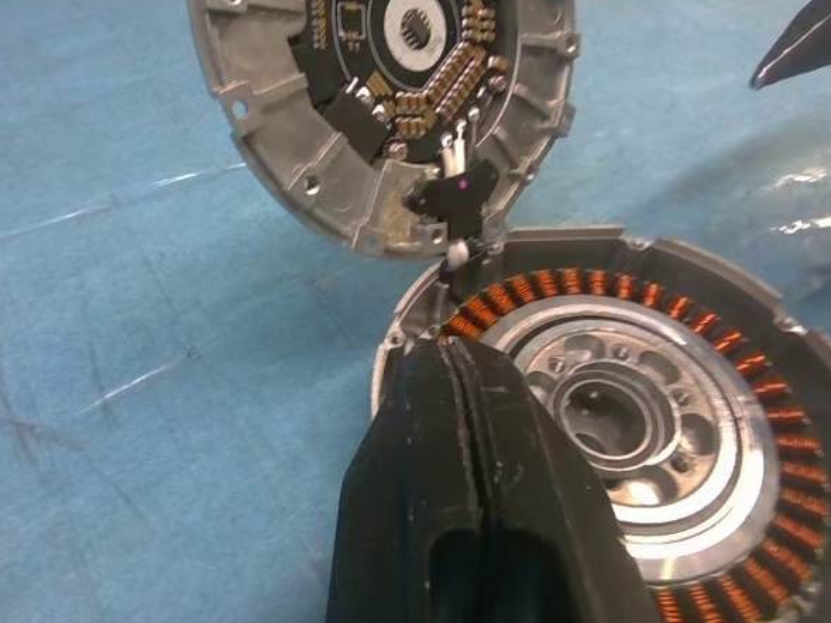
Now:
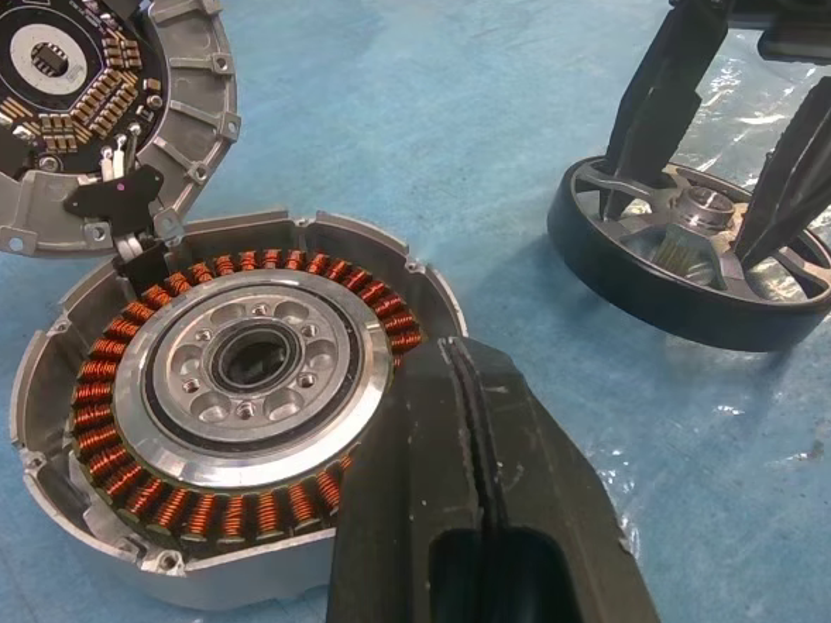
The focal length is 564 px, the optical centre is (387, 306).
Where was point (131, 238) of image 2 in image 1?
[461, 243]
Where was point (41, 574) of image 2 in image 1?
hidden
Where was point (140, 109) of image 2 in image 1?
[482, 91]
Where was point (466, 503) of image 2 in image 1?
on the gripper
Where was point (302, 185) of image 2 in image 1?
[559, 174]
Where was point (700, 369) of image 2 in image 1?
out of view
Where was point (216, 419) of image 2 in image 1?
hidden
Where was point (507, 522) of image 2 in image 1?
on the gripper
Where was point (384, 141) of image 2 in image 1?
[643, 131]
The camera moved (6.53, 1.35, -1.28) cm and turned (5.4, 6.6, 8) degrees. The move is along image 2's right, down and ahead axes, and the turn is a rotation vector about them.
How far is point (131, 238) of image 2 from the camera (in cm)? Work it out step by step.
Match in image 1: (461, 243)
Lens distortion: small
Corrected for the turn = (461, 243) rotated by (-5.4, -6.6, -8) degrees = (390, 292)
Shift in x = 390 - 131 = 259 px
Pixels from centre = 390 - 387 = 3 px
Depth = (focal length · move right - pixels from centre · move ahead) / shift = (564 · 6.53 - 3 · (-1.28)) / 259 = (3682.92 - (-3.84)) / 259 = 3686.76 / 259 = 14.2 cm
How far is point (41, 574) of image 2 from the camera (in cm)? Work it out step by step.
Match in image 1: hidden, so can't triangulate
Depth by eye ≈ 12.2 cm
